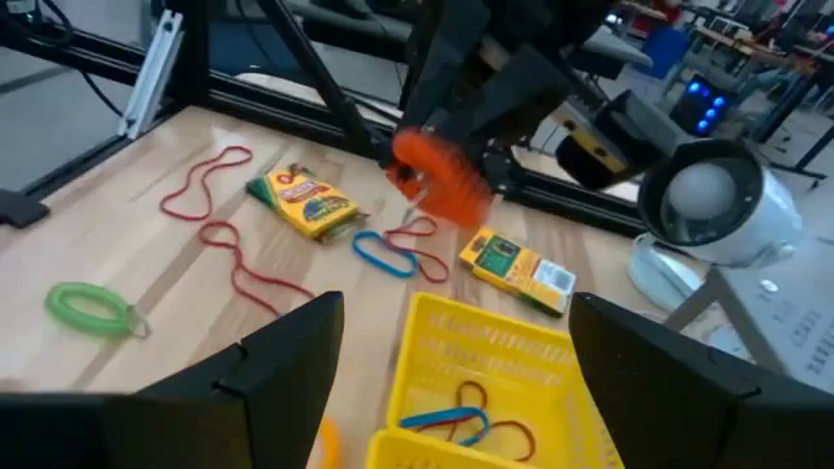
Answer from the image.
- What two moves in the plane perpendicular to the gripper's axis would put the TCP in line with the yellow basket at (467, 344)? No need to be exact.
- right: 0.03 m; down: 0.14 m
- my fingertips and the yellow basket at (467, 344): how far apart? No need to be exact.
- 0.23 m
